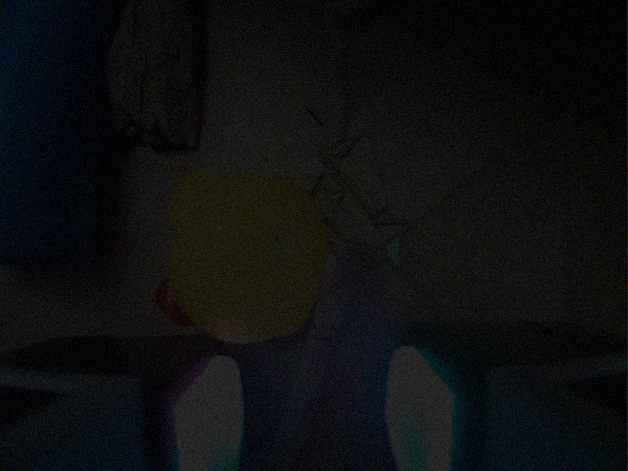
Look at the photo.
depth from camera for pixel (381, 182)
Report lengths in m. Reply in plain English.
Looking through the camera, pixel (381, 182) is about 0.069 metres away.
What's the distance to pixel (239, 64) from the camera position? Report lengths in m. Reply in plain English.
The distance between the camera and pixel (239, 64) comes out to 0.081 metres.
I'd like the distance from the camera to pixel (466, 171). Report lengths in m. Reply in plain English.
The distance between the lens and pixel (466, 171) is 0.068 metres.
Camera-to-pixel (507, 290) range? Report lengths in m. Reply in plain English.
Pixel (507, 290) sits 0.064 metres from the camera.
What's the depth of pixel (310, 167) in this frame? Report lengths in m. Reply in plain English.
The camera is separated from pixel (310, 167) by 0.074 metres.
